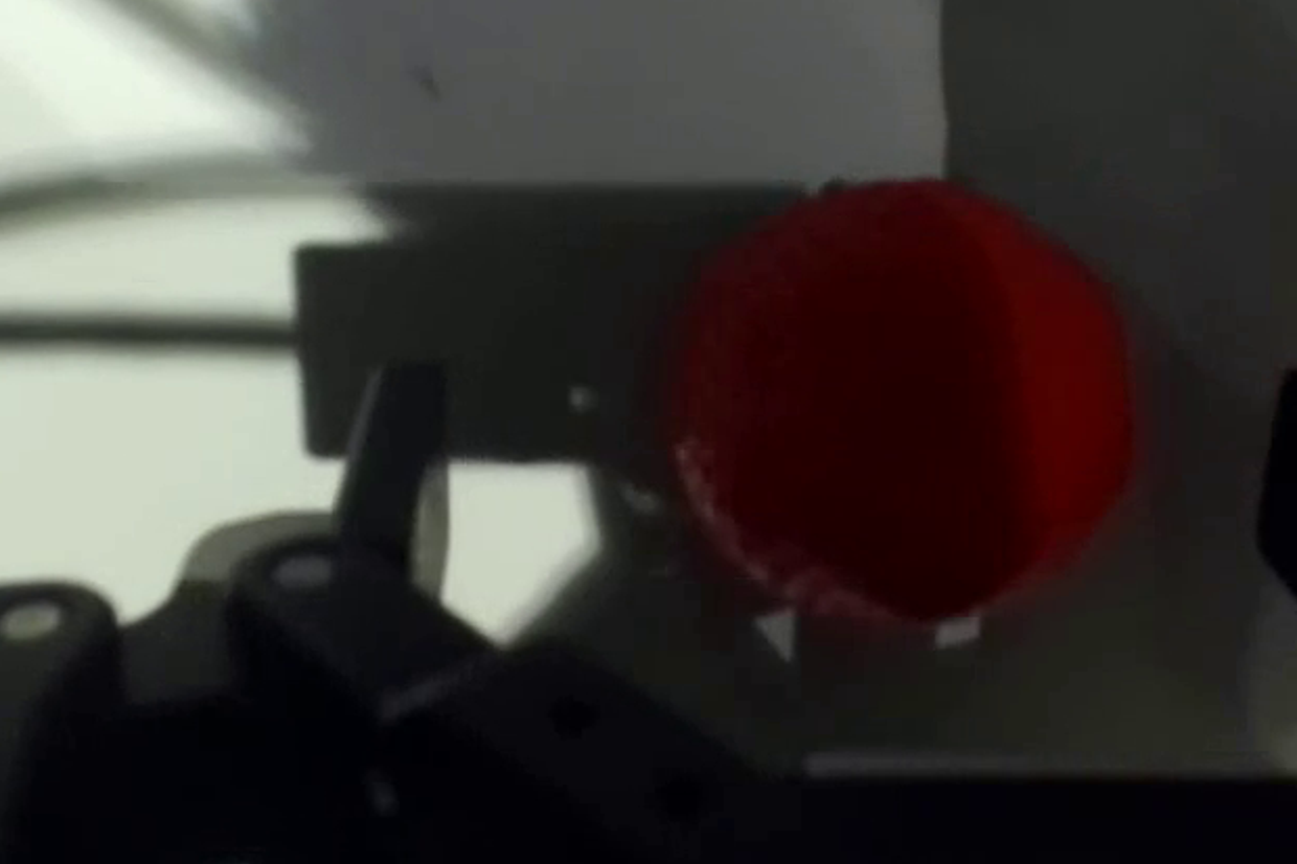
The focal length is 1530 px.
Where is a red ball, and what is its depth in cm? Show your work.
Position in the image: (896, 362)
Edge pixels: (883, 185), (912, 621)
Apparent span = √((912 − 883)² + (621 − 185)²) = 437 px
Physical span ≈ 4.4 cm
Depth = focal length × physical span / apparent span = 1530 × 4.4 / 437 = 15.4 cm
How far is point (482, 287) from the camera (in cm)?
18.0
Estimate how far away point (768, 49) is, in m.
0.169
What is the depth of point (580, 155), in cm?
17.4
